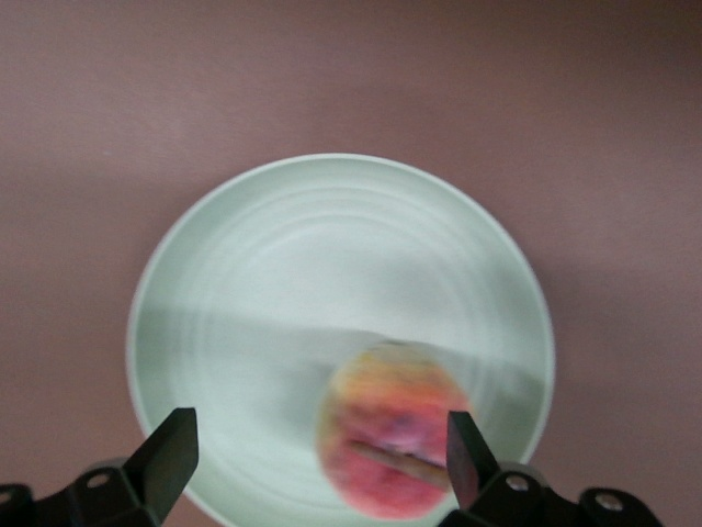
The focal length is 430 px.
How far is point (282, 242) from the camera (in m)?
0.24
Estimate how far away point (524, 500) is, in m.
0.10
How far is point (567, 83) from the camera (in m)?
0.22
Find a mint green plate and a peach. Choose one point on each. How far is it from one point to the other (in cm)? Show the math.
Mint green plate: pixel (315, 258), depth ≈ 24.0 cm
Peach: pixel (400, 412), depth ≈ 22.7 cm
Difference in the image plane ≈ 9.5 cm
Depth difference = 24.0 - 22.7 = 1.3 cm
Distance = √(difference in the image plane² + depth difference²) = √(9.5² + 1.3²) = 9.6 cm
